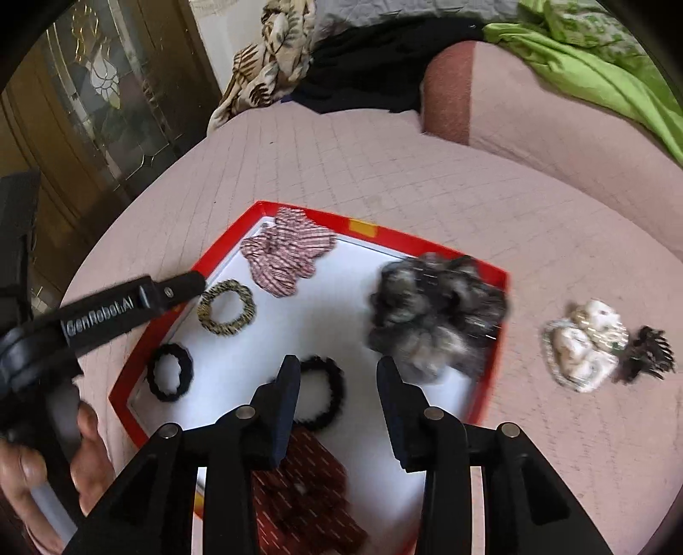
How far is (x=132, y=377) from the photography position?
0.597 ft

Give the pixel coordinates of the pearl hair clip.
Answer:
(585, 344)

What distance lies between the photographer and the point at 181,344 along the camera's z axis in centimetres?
20.7

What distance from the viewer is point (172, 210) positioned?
14.26 inches

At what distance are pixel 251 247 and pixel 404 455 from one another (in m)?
0.202

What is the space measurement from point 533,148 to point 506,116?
7.1cm

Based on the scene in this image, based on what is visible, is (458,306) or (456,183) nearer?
(458,306)

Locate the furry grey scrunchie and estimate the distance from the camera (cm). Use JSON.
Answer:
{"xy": [436, 312], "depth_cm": 15.5}

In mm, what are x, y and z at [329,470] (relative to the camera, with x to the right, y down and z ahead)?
(-5, 97, 122)

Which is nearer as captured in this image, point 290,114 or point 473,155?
point 473,155

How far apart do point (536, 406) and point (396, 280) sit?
14.9 centimetres

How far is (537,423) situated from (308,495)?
0.169 meters

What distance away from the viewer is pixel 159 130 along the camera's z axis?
656 millimetres

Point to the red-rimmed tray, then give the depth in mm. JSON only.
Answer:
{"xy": [491, 273], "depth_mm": 186}

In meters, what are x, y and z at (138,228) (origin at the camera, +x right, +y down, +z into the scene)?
(-0.356, -0.118, 0.361)

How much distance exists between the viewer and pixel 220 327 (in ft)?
0.685

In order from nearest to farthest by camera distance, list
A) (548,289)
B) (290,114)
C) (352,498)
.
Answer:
(352,498), (548,289), (290,114)

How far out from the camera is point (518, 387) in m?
0.156

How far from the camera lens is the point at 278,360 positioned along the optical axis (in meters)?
0.188

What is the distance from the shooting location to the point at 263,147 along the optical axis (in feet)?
1.358
